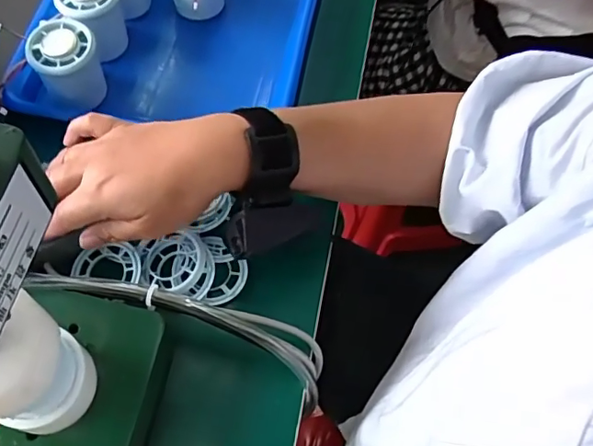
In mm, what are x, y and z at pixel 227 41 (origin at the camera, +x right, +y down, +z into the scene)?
(-76, -191, 565)

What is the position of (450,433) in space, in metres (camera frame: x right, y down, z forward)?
(0.084, 0.117, 0.286)

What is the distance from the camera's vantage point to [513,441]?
0.842 feet

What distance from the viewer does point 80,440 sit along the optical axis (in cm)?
28.2

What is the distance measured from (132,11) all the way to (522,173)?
37.7 cm

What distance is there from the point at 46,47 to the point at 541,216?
0.383 metres

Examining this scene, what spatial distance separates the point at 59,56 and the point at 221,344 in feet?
0.871

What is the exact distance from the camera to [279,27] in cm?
59.0

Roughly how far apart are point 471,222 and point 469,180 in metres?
0.032

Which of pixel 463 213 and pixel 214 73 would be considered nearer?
pixel 463 213

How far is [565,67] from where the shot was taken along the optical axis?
15.06 inches

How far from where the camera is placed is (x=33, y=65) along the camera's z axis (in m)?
0.405

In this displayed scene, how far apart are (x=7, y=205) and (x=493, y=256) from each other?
30.2 centimetres

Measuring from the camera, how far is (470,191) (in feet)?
1.165

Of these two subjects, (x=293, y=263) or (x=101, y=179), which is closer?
(x=101, y=179)

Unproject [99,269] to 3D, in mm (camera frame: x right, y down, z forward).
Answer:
(-152, 36, 379)

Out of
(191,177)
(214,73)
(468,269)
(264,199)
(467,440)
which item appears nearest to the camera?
(467,440)

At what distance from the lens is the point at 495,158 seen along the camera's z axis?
35.9cm

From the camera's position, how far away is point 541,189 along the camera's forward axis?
334mm

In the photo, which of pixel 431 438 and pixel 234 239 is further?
pixel 234 239

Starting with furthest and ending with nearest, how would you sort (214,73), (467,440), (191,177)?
(214,73) → (191,177) → (467,440)

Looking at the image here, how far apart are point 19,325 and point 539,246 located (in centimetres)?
28.6

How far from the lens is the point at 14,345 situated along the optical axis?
20.7cm
